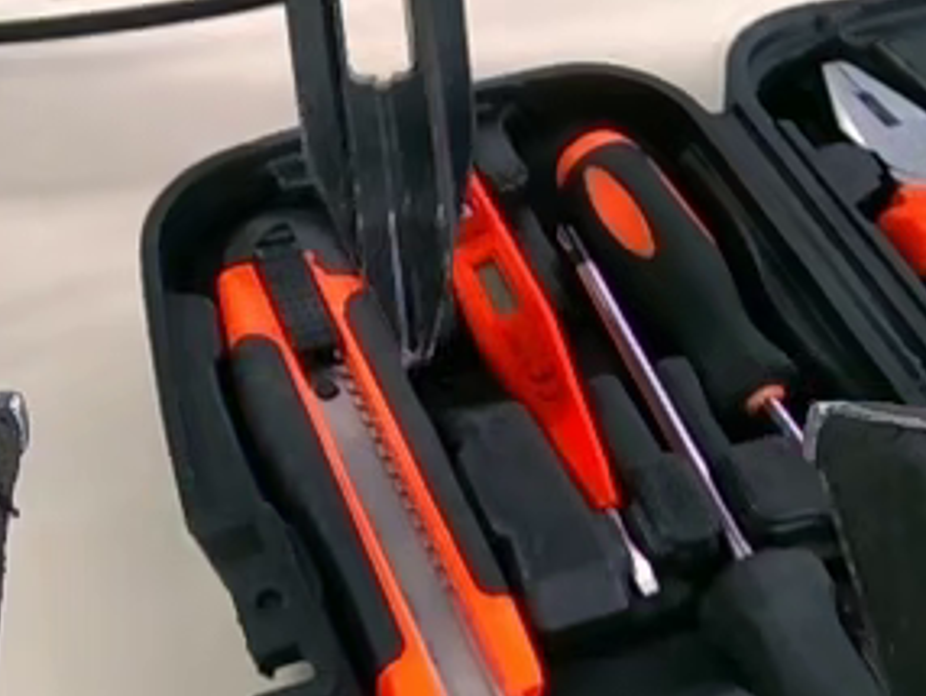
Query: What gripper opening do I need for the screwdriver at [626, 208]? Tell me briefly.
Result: The screwdriver at [626, 208]: about 0.8 inches.
